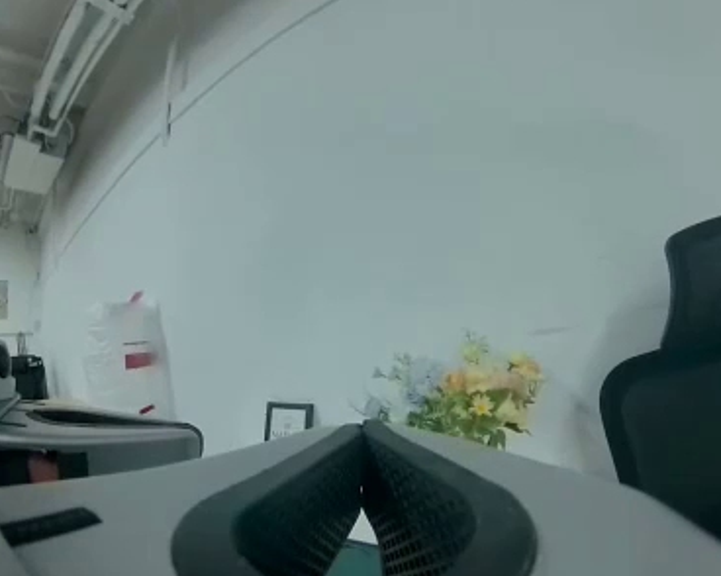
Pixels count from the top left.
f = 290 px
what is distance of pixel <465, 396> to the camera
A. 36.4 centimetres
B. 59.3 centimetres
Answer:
A
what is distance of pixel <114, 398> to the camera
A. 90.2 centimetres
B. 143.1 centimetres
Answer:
A
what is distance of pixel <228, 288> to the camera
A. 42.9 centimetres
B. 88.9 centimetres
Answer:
B
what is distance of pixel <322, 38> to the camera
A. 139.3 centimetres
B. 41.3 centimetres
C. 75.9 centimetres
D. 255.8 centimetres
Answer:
C
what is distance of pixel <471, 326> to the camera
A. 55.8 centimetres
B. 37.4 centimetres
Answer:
A
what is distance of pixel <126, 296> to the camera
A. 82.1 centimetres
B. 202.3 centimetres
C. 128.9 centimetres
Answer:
C
